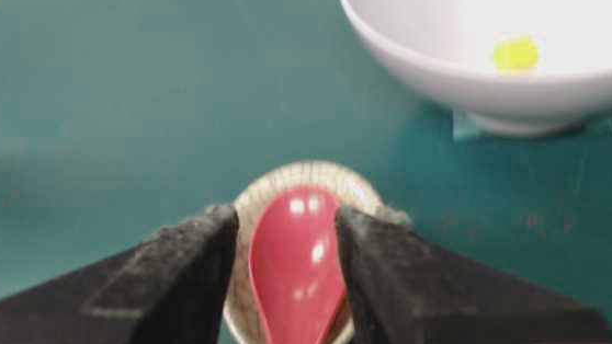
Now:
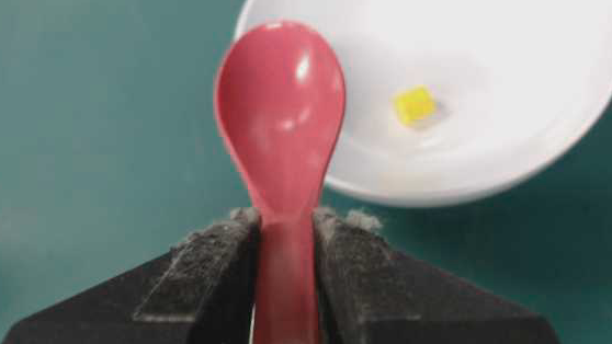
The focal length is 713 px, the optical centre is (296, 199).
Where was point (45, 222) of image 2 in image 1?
[121, 155]
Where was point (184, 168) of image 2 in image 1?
[270, 114]
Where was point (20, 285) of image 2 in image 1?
[86, 207]
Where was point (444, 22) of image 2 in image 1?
out of view
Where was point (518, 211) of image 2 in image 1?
out of view
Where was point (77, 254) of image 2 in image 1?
[149, 183]
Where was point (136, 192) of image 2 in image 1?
[217, 132]
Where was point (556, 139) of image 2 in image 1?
out of view
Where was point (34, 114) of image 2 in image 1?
[125, 68]
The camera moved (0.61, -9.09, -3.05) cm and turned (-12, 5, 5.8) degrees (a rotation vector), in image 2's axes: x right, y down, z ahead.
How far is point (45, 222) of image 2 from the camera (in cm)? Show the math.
In image 1: (121, 155)
Lens distortion: small
With the camera's turn undone = (121, 155) rotated by (12, -5, -5.8) degrees = (34, 20)
Shift in y = 20 - 222 = -202 px
Pixels from centre = 20 - 199 = -179 px
Depth = (focal length * move down - pixels from centre * move ahead) / shift = (713 * (-9.09) - (-179) * (-3.05)) / (-202) = (-6481.17 - 545.95) / (-202) = -7027.12 / (-202) = 34.8 cm
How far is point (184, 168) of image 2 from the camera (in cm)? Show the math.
In image 1: (270, 114)
Lens distortion: small
With the camera's turn undone = (270, 114) rotated by (12, -5, -5.8) degrees = (188, -38)
Shift in y = -38 - 168 = -206 px
Pixels from centre = -38 - 199 = -237 px
Depth = (focal length * move down - pixels from centre * move ahead) / shift = (713 * (-9.09) - (-237) * (-3.05)) / (-206) = (-6481.17 - 722.85) / (-206) = -7204.02 / (-206) = 35.0 cm
